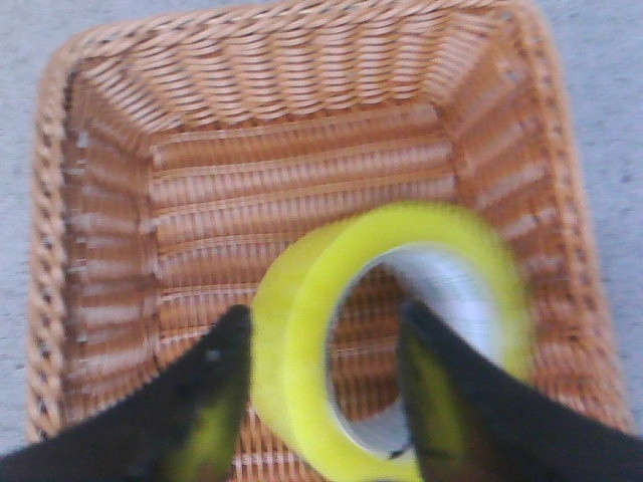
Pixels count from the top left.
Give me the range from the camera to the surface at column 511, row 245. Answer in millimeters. 245mm
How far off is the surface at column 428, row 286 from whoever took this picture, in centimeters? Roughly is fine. 22cm
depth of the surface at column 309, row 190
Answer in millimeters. 271mm
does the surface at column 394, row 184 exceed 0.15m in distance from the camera yes
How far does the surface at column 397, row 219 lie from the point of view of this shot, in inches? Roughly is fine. 8in
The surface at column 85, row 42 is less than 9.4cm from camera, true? no
